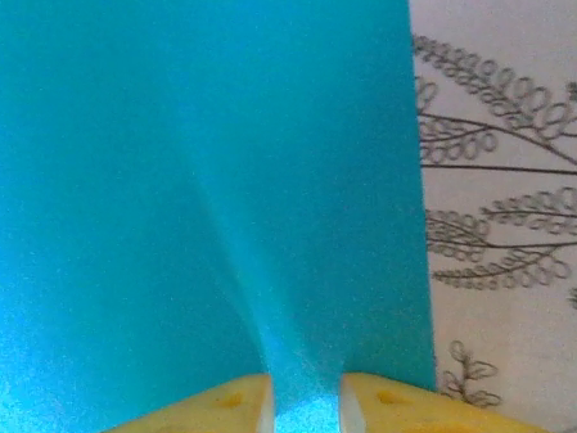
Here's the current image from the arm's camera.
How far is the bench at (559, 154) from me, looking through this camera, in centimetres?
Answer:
5.9 cm.
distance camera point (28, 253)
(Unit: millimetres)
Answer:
111 mm.
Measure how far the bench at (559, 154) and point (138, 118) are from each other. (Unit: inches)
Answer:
2.6 in.
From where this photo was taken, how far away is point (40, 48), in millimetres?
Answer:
89 mm.
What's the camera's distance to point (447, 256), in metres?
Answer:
0.072 m.
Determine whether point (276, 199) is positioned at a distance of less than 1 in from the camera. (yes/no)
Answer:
No.
